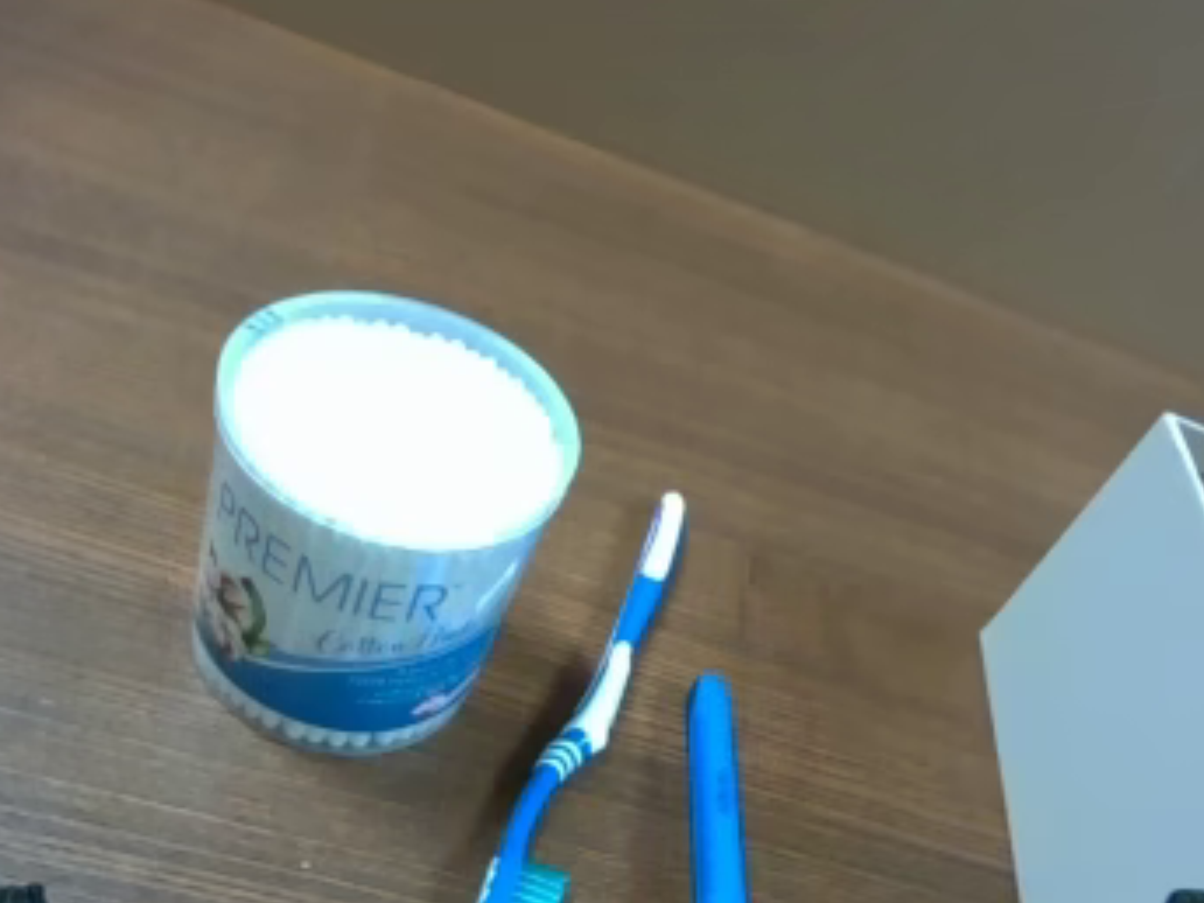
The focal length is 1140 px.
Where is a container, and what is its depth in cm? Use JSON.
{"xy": [344, 614], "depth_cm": 23.8}
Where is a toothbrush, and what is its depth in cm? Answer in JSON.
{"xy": [523, 890], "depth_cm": 25.4}
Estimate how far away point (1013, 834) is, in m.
0.335
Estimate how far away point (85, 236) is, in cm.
38.5
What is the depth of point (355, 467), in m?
0.232
